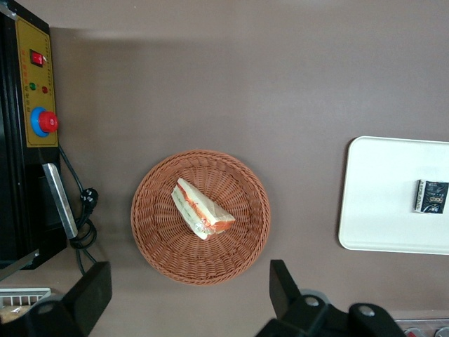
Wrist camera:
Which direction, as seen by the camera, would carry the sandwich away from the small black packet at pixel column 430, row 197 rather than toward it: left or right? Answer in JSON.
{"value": "left"}

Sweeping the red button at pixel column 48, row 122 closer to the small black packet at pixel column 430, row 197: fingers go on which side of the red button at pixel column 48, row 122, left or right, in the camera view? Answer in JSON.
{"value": "left"}

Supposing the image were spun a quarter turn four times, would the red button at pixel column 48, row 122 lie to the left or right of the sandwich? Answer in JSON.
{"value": "left"}

